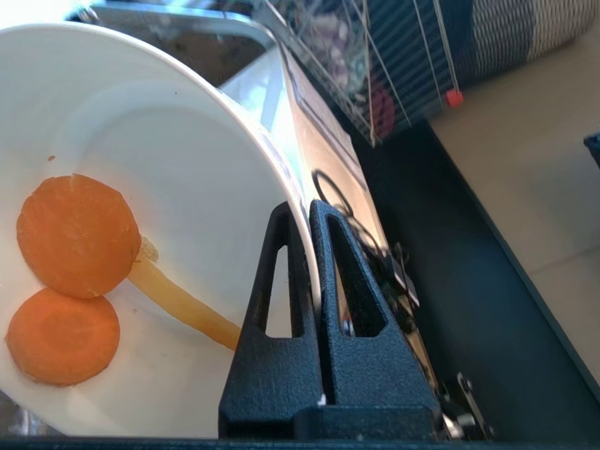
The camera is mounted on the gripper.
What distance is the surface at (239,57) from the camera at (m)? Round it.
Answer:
Its depth is about 0.89 m.
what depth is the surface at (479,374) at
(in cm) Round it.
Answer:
74 cm from the camera.
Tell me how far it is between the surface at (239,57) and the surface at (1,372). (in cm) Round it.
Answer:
The distance is about 87 cm.
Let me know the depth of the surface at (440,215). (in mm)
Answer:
Close to 959 mm.
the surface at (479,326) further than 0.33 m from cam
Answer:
Yes.
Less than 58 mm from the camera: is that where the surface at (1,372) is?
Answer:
No.
